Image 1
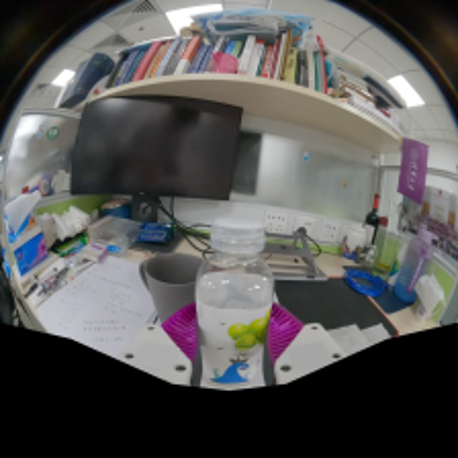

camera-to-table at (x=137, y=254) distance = 45 centimetres.
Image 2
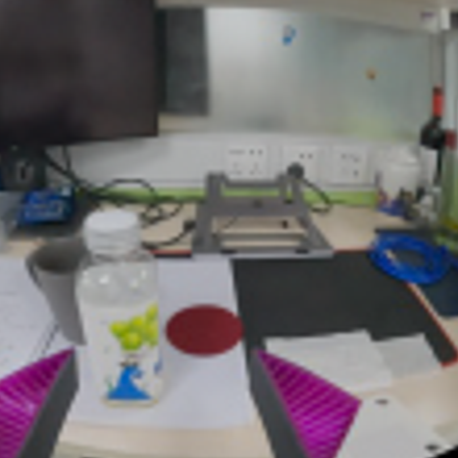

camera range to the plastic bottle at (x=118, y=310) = 23 centimetres.
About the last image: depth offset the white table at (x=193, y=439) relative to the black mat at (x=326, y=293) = -21 centimetres.
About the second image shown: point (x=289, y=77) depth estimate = 70 centimetres.
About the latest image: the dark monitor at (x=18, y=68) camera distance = 52 centimetres.
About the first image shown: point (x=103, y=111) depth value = 35 centimetres.
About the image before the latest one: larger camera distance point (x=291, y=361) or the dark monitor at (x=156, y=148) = The dark monitor at (x=156, y=148).
